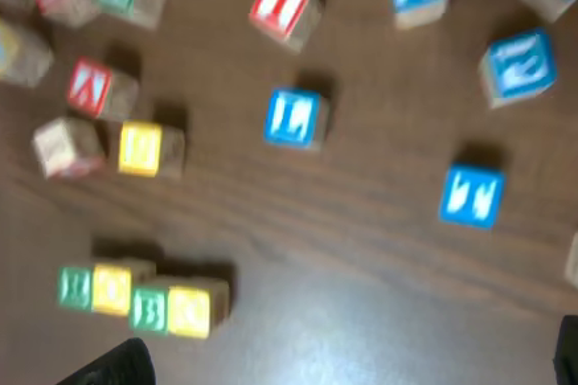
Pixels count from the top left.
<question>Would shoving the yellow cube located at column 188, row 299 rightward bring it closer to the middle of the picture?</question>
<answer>Yes</answer>
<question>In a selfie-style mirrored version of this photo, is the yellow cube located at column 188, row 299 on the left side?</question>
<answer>No</answer>
